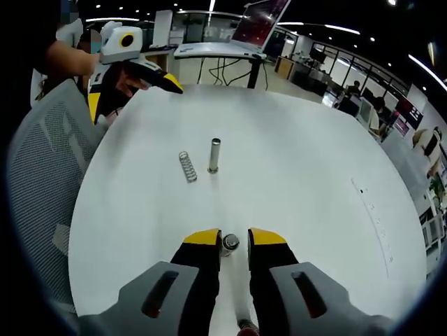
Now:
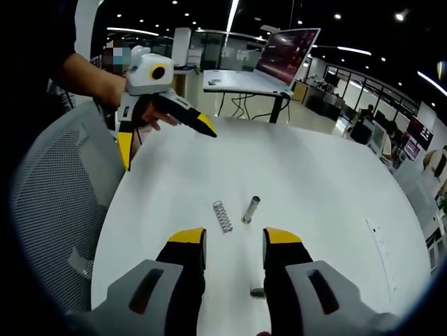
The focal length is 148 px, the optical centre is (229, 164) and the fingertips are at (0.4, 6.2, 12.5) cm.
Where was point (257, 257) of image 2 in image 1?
[224, 209]
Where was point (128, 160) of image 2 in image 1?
[97, 114]
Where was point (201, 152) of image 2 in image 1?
[173, 113]
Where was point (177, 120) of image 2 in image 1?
[147, 83]
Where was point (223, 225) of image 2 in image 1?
[188, 176]
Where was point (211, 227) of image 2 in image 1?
[176, 180]
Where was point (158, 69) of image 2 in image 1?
[127, 37]
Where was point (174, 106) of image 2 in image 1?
[144, 69]
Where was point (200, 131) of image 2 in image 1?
[167, 89]
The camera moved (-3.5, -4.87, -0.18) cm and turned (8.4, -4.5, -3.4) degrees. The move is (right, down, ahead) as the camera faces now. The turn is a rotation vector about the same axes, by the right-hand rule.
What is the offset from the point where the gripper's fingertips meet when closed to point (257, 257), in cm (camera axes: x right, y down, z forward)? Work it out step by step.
Match in image 1: (224, 209)
Lens distortion: too large to triangulate
Depth by eye ≈ 18.2 cm
Right of the camera ≈ 4.0 cm
Down from the camera ≈ 13.3 cm
Offset = (right, down, depth) - fingertips = (4.0, 13.3, 18.2) - (0.4, 6.2, 12.5) = (3.6, 7.1, 5.7) cm
Is that point where the fingertips would close? no
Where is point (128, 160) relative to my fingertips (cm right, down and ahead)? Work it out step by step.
Match in image 1: (97, 114)
Lens distortion: too large to triangulate
Depth by eye ≈ 14.7 cm
Right of the camera ≈ -12.1 cm
Down from the camera ≈ -0.5 cm
Offset = (right, down, depth) - fingertips = (-12.1, -0.5, 14.7) - (0.4, 6.2, 12.5) = (-12.5, -6.7, 2.2) cm
Is that point where the fingertips would close? no
